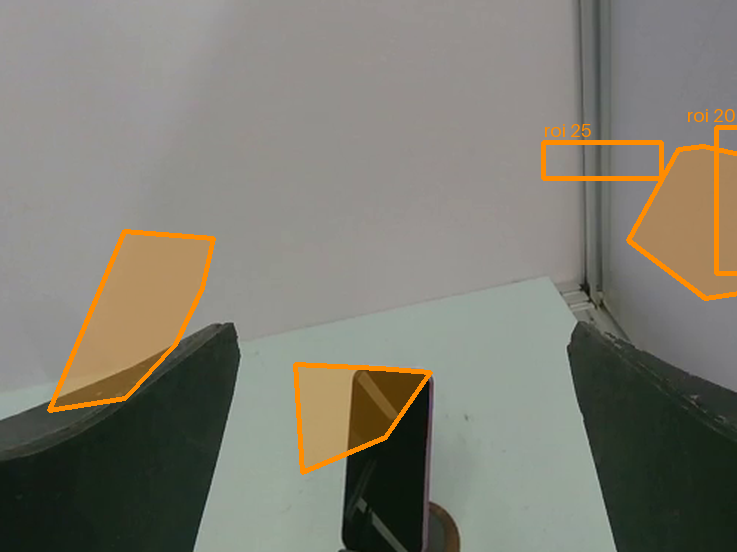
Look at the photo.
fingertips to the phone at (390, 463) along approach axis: 9.0 centimetres
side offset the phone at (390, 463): 1.2 centimetres left
